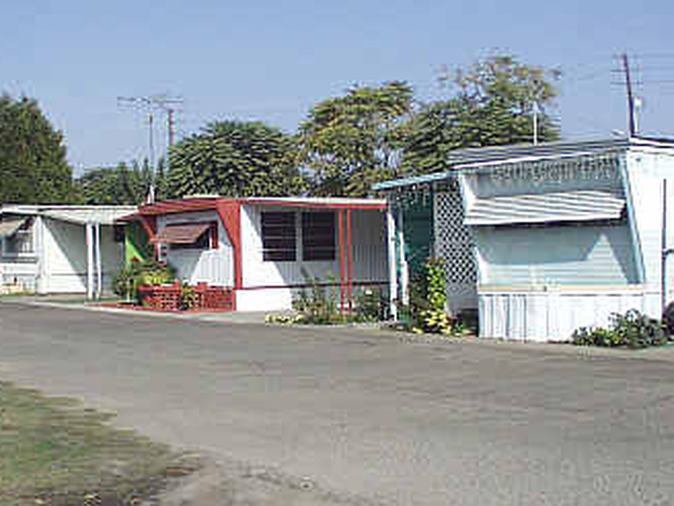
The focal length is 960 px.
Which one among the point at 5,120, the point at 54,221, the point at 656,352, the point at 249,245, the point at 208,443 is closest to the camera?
the point at 208,443

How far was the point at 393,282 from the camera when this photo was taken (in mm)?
19966

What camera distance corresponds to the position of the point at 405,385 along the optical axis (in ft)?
36.4

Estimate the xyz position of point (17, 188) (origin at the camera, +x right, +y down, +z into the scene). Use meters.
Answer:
(-15.17, -3.08, 44.68)

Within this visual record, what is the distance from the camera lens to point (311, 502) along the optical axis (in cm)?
600

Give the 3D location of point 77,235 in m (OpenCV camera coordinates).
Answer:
(-10.05, -0.68, 36.54)

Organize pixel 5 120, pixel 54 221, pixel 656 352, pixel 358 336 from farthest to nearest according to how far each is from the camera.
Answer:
pixel 5 120 → pixel 54 221 → pixel 358 336 → pixel 656 352

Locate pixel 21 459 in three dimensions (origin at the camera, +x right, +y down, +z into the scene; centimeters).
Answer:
(-238, 156, 712)

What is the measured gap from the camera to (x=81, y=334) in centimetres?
1869

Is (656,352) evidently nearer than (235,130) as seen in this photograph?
Yes

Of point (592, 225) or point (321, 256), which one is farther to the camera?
point (321, 256)

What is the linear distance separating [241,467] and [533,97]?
4002 centimetres

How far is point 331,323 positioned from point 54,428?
40.4 ft

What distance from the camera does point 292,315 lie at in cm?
2239

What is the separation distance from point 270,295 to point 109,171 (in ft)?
176

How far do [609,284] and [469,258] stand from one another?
327 centimetres

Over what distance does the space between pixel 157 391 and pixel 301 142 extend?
32179 mm

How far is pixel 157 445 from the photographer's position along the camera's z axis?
25.6 feet

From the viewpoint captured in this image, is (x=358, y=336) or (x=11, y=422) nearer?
(x=11, y=422)

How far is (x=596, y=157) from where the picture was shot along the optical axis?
15318 millimetres

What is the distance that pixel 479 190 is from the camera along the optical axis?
16984mm

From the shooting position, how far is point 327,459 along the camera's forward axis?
7220 millimetres

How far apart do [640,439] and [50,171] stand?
4297 cm
